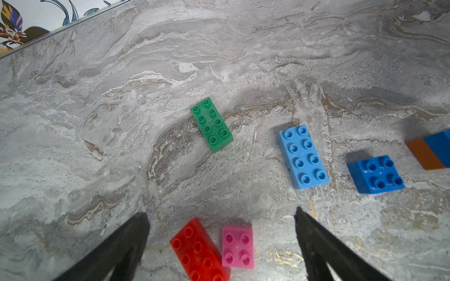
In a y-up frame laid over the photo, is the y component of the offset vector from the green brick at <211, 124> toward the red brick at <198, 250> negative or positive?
negative

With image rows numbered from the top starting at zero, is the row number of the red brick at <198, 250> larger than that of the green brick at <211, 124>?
yes

